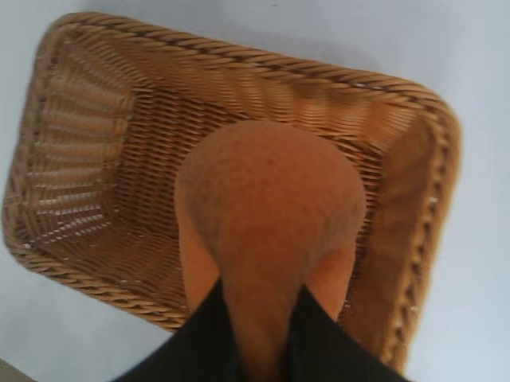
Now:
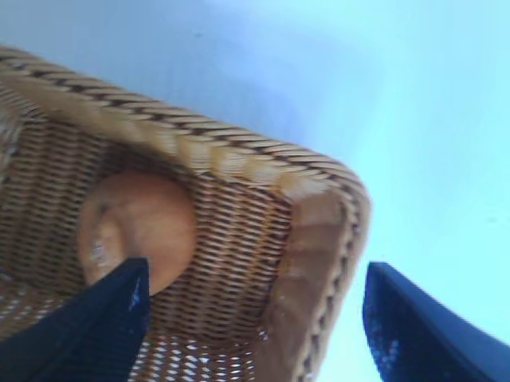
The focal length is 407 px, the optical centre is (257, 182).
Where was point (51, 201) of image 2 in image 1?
[161, 158]
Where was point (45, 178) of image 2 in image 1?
[155, 138]
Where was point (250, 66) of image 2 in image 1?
[337, 26]
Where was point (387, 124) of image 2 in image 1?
[486, 70]
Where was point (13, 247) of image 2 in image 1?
[131, 199]
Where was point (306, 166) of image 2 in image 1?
[389, 92]
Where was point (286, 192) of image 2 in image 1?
[373, 141]
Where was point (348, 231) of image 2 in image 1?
[439, 154]
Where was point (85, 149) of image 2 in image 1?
[186, 112]
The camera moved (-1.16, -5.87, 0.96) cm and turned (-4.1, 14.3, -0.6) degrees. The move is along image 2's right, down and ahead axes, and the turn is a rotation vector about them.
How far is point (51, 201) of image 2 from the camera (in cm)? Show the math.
Match in image 1: (161, 158)
Lens distortion: small
Corrected for the turn = (161, 158) rotated by (4.1, -14.3, 0.6) degrees = (44, 123)
Disparity in y = 123 - 201 = -78 px
Pixels from centre = 123 - 182 = -59 px
Depth = (focal length * move down - pixels from centre * move ahead) / disparity = (407 * (-5.87) - (-59) * 0.96) / (-78) = (-2389.09 - (-56.64)) / (-78) = -2332.45 / (-78) = 29.9 cm
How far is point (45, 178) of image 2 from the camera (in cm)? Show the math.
Match in image 1: (155, 138)
Lens distortion: small
Corrected for the turn = (155, 138) rotated by (4.1, -14.3, 0.6) degrees = (36, 100)
Disparity in y = 100 - 178 = -78 px
Pixels from centre = 100 - 182 = -82 px
Depth = (focal length * move down - pixels from centre * move ahead) / disparity = (407 * (-5.87) - (-82) * 0.96) / (-78) = (-2389.09 - (-78.72)) / (-78) = -2310.37 / (-78) = 29.6 cm
